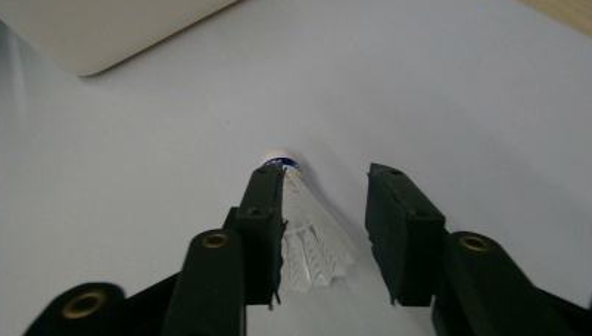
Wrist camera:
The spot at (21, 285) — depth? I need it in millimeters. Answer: 201
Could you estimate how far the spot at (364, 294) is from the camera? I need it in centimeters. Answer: 16.6
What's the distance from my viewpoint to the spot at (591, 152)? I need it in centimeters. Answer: 18.8
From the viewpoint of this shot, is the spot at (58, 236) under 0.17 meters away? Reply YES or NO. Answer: NO.
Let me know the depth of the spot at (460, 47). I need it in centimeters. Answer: 24.2
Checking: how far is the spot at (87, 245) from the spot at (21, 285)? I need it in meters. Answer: 0.046
